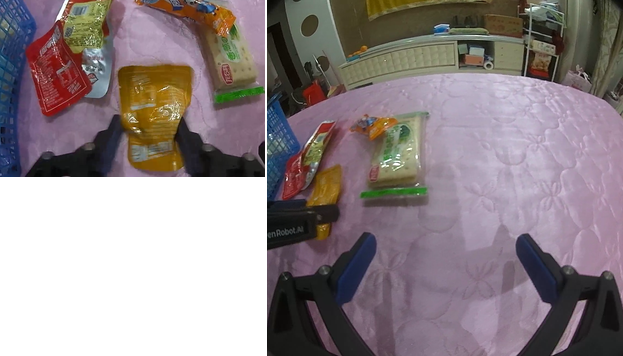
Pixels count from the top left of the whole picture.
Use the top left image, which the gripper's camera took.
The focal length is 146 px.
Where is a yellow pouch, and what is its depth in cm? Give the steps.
Location: (155, 97)
Edge pixels: (121, 118), (181, 118)
Apparent span = 181 - 121 = 60 px
True span ≈ 4.7 cm
Distance from the camera = focal length * true span / apparent span = 146 * 4.7 / 60 = 11.4 cm
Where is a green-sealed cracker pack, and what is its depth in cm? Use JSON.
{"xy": [230, 59], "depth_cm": 12.1}
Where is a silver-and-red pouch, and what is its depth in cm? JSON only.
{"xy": [88, 25], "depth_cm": 12.9}
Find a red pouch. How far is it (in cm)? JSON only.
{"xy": [56, 73], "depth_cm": 11.8}
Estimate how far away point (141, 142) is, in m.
0.10
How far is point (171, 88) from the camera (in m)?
0.11
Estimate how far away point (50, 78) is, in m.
0.12
